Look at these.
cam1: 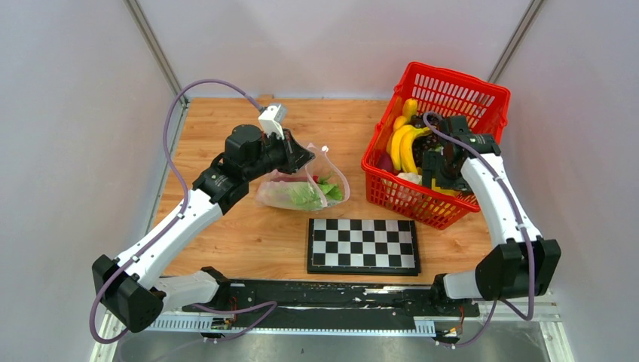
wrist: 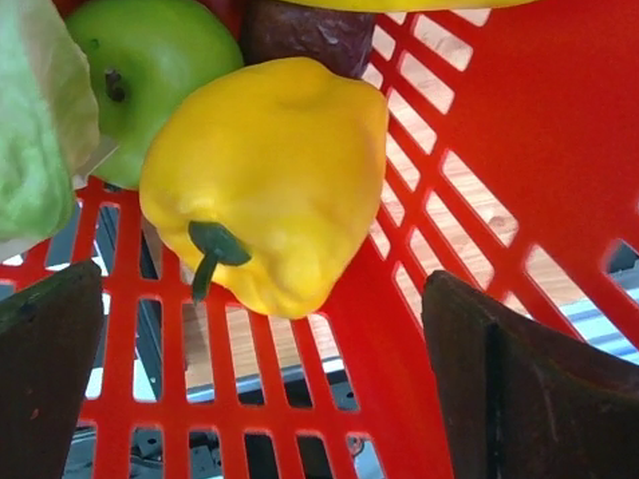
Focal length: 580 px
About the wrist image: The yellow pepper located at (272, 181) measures 70 millimetres across.
